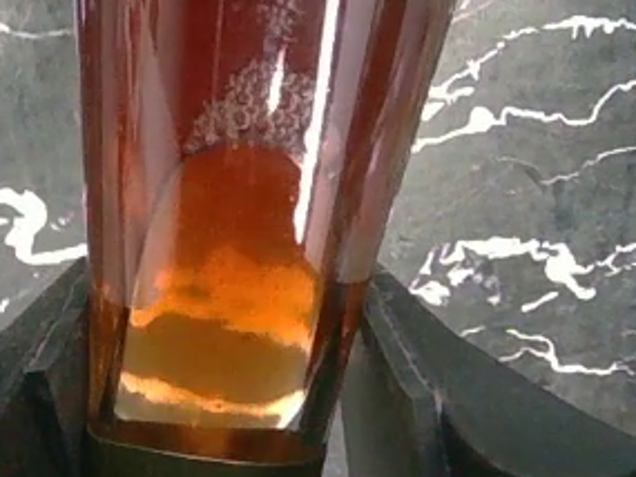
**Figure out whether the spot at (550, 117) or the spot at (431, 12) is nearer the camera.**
The spot at (431, 12)

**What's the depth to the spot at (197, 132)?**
11.1 centimetres

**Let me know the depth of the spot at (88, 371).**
11.4 centimetres

